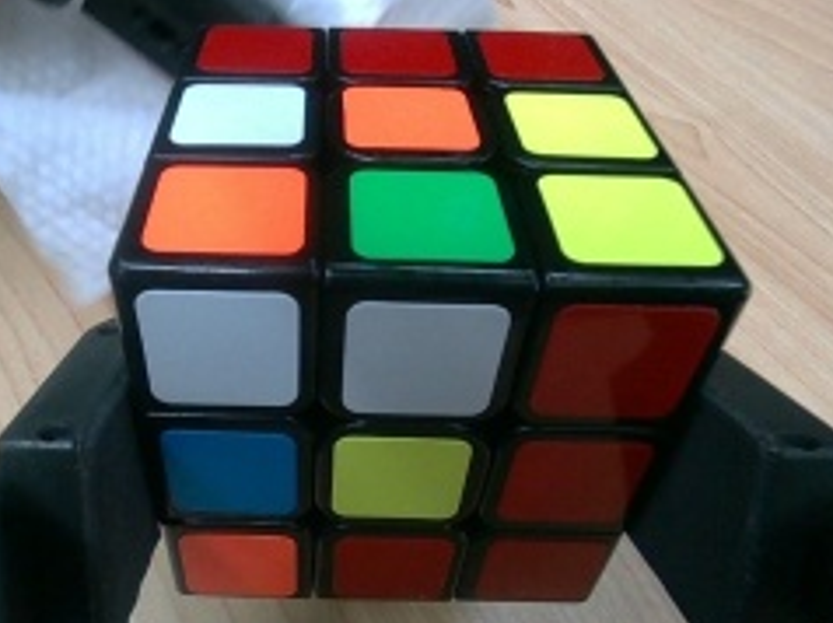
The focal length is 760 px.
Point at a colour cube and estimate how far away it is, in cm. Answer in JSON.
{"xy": [428, 274], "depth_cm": 6.1}
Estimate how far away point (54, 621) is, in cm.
6.5
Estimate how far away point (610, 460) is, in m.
0.075
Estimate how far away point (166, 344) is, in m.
0.065
